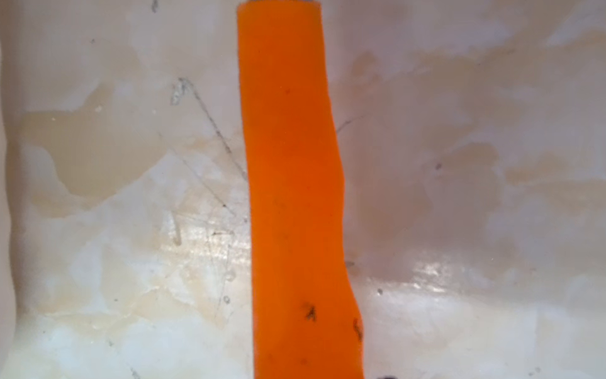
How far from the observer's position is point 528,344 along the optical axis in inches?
4.95

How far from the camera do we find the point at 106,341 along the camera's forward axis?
0.469 feet

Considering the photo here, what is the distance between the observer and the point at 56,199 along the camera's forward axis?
12.9cm

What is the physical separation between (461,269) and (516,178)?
2.9 cm

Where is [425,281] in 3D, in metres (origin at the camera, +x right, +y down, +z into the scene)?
(0.036, 0.025, 0.124)

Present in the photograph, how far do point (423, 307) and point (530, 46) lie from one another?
73 mm

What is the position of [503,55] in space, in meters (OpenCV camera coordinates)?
(0.051, -0.032, 0.103)

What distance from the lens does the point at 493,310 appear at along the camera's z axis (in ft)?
0.407

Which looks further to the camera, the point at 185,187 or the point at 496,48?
the point at 185,187

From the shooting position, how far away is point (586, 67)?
0.333ft

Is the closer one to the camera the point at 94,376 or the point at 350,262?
the point at 350,262

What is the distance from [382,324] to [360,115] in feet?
0.197

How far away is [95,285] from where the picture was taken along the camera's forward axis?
137mm

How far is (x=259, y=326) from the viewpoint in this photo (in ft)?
0.274

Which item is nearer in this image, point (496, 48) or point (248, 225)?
point (496, 48)

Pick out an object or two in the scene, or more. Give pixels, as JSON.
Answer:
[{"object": "orange-handled sickle", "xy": [297, 195]}]

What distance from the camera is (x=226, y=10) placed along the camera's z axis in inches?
4.25

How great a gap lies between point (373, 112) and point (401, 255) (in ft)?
0.130
